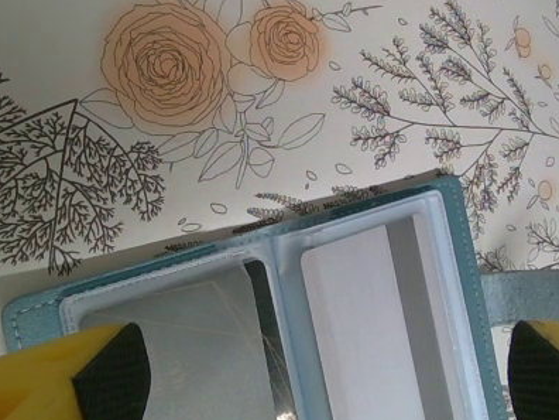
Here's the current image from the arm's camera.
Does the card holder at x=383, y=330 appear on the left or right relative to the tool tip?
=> right
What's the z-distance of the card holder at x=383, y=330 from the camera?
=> 0.186 m
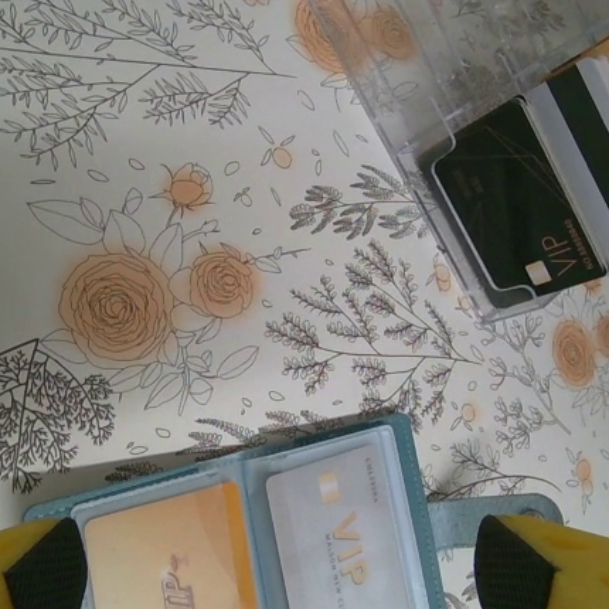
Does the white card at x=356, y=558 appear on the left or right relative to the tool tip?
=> right
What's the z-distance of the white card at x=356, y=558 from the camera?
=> 0.211 m
